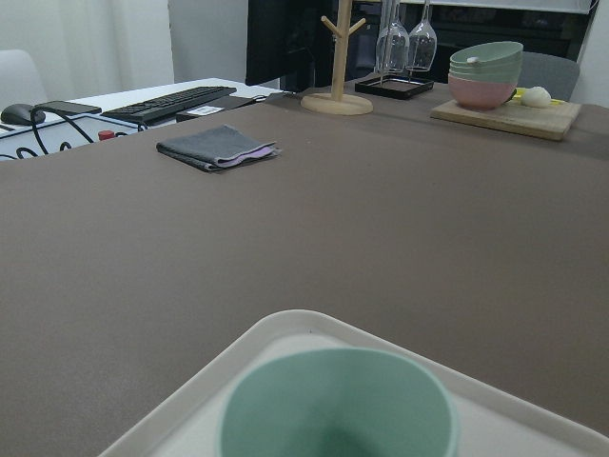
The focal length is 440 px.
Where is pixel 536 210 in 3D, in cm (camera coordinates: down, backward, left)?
(-2.3, -49.5, -25.9)

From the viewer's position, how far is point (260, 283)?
1.126 ft

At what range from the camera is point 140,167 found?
21.61 inches

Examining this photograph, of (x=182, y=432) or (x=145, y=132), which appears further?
(x=145, y=132)

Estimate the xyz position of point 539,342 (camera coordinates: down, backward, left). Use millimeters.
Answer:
(75, -300, -159)

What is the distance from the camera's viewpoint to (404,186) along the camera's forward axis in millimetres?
542

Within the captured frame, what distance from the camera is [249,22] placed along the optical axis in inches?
33.85

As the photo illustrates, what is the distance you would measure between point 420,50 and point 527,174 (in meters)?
0.638

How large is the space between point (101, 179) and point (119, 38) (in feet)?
6.978

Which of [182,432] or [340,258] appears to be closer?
[182,432]

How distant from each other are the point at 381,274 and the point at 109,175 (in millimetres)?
345

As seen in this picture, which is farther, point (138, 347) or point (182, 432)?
point (138, 347)

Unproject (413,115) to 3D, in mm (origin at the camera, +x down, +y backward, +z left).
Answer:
(-228, -876, -215)

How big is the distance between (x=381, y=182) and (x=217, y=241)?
9.43 inches

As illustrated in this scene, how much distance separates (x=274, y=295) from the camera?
32.9 centimetres

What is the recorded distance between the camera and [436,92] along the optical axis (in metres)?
1.119

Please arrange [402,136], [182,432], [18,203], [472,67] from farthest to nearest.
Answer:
1. [472,67]
2. [402,136]
3. [18,203]
4. [182,432]

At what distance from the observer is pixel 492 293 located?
347 millimetres

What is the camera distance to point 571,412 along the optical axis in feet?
0.811

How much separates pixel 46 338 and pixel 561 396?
0.314 metres

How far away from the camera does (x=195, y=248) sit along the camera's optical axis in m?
0.384

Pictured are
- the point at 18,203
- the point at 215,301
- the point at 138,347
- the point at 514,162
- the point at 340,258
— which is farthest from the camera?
the point at 514,162

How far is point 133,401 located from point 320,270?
0.173m
